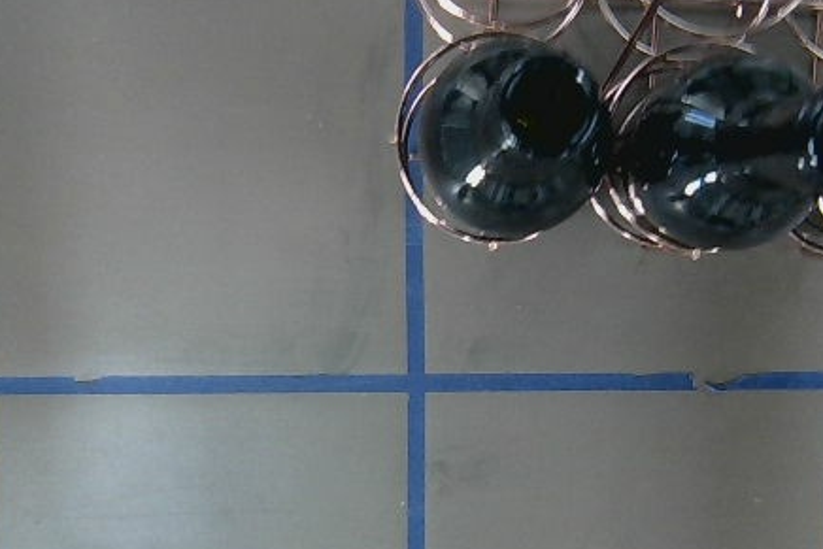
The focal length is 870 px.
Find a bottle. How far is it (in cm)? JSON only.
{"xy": [512, 121], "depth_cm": 22.3}
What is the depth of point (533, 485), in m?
0.489
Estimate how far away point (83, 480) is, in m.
0.489
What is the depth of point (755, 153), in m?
0.295
